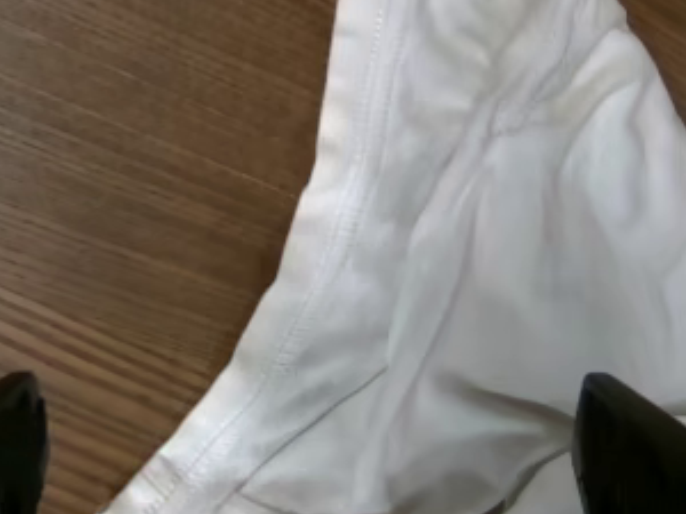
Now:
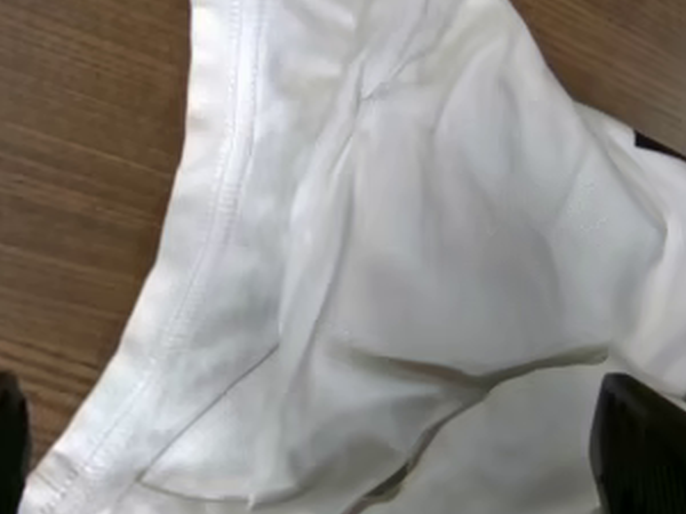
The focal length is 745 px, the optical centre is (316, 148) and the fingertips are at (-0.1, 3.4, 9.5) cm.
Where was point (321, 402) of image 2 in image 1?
[422, 430]
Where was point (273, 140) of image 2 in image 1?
[398, 169]
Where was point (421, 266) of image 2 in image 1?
[535, 303]
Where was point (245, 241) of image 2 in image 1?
[362, 265]
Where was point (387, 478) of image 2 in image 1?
[484, 513]
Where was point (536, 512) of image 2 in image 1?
out of view
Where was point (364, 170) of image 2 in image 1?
[487, 204]
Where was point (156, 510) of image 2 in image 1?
out of view
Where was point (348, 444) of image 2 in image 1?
[446, 475]
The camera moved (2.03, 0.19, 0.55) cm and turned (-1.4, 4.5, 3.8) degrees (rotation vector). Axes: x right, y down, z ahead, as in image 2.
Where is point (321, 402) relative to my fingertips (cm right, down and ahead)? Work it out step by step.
Same point in image 1: (422, 430)
Lens distortion: small
Corrected for the turn = (422, 430) rotated by (1.4, -4.5, -3.8) degrees = (380, 401)
Parallax in x = 380 − 321 = 59 px
Pixels from centre = 380 − 316 = 64 px
Depth = (focal length × move right − pixels from centre × move ahead) ÷ parallax = (745 × 2.03 − 64 × 0.55) ÷ 59 = (1512.35 − 35.2) ÷ 59 = 1477.15 ÷ 59 = 25.0 cm
Right of the camera = (x − centre x) × depth ÷ focal length = (321 − 316) × 25.0 ÷ 745 = 0.2 cm
Down from the camera = (y − centre y) × depth ÷ focal length = (402 − 148) × 25.0 ÷ 745 = 8.5 cm
From the fingertips = (right, down, depth) − fingertips = (0.2, 8.5, 25.0) − (-0.1, 3.4, 9.5) = (0.3, 5.1, 15.5) cm
Would the fingertips close on that exact spot? no
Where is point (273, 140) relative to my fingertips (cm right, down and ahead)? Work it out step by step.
Same point in image 1: (398, 169)
Lens distortion: small
Corrected for the turn = (398, 169) rotated by (1.4, -4.5, -3.8) degrees = (340, 147)
Parallax in x = 340 − 273 = 67 px
Pixels from centre = 340 − 316 = 24 px
Depth = (focal length × move right − pixels from centre × move ahead) ÷ parallax = (745 × 2.03 − 24 × 0.55) ÷ 67 = (1512.35 − 13.2) ÷ 67 = 1499.15 ÷ 67 = 22.4 cm
Right of the camera = (x − centre x) × depth ÷ focal length = (273 − 316) × 22.4 ÷ 745 = -1.3 cm
Down from the camera = (y − centre y) × depth ÷ focal length = (140 − 148) × 22.4 ÷ 745 = -0.2 cm
From the fingertips = (right, down, depth) − fingertips = (-1.3, -0.2, 22.4) − (-0.1, 3.4, 9.5) = (-1.2, -3.6, 12.9) cm
Would the fingertips close on that exact spot? no
